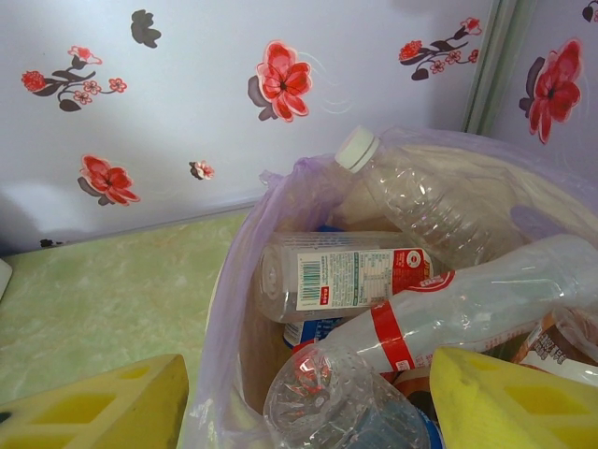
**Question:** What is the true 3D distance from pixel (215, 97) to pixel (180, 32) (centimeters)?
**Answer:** That's roughly 9.3 cm.

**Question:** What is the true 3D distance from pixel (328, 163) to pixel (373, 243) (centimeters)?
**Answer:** That's roughly 7.1 cm.

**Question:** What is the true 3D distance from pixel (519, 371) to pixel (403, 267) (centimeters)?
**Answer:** That's roughly 20.4 cm.

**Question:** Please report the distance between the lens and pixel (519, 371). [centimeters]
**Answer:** It's roughly 7.4 cm from the lens.

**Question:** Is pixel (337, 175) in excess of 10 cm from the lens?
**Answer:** Yes.

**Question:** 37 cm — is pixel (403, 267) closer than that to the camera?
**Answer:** Yes.

